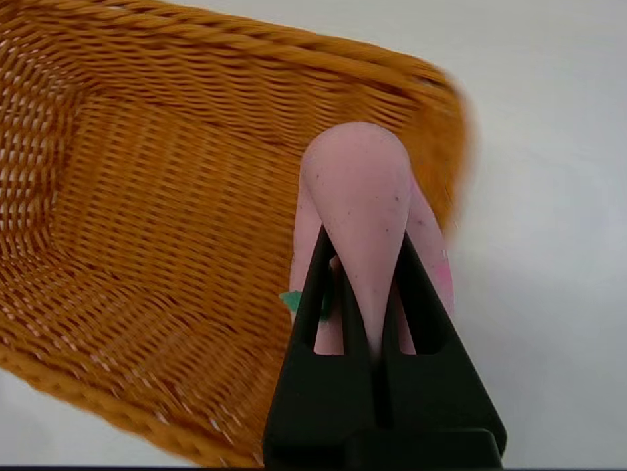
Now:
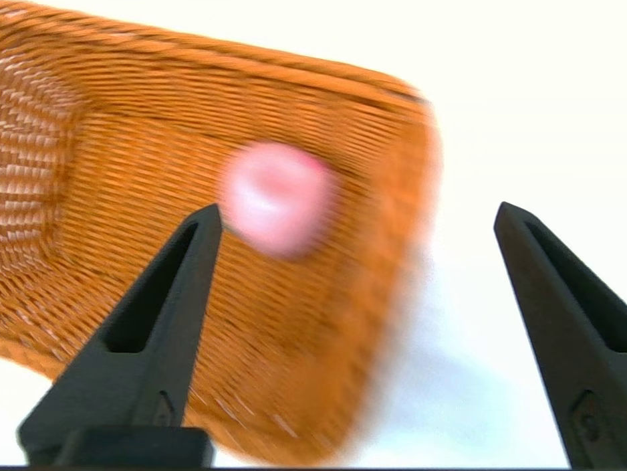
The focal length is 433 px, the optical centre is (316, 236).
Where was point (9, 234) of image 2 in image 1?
[0, 223]
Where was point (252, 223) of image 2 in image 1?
moved
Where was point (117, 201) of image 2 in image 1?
[115, 192]
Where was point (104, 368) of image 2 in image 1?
on the gripper
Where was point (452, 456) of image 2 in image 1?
out of view
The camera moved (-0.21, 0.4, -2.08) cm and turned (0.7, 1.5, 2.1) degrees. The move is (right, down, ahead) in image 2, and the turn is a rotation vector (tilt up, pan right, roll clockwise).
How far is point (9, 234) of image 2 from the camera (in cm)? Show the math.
Match in image 1: (0, 223)
Lens distortion: small
Corrected for the turn = (0, 223) rotated by (-0.7, -1.5, -2.1) degrees = (-18, 240)
Disparity in x = -18 - 9 = -27 px
Pixels from centre = -18 - 316 = -334 px
Depth = (focal length * move right - pixels from centre * move ahead) / disparity = (433 * (-0.21) - (-334) * (-2.08)) / (-27) = (-90.93 - 694.72) / (-27) = -785.65 / (-27) = 29.1 cm
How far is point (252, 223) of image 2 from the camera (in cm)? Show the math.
Match in image 1: it moved, so can't triangulate
Depth: about 25.1 cm
